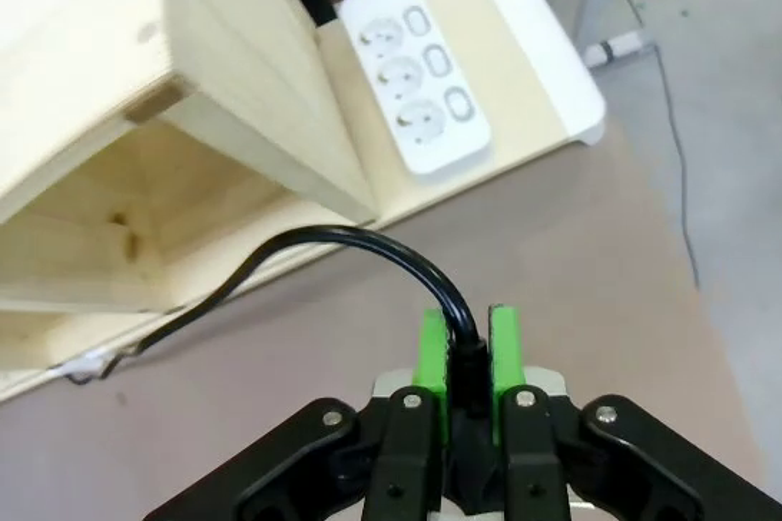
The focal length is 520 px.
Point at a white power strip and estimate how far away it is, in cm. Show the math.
Pixel: (437, 123)
Edges: (375, 94), (453, 55)
Apparent size = √((453 − 375)² + (94 − 55)²) = 87 px
Physical size ≈ 6.9 cm
Distance from the camera = focal length × physical size / apparent size = 520 × 6.9 / 87 = 41.2 cm
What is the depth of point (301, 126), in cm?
27.4
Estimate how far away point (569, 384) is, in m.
0.43
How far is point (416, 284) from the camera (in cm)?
45.4
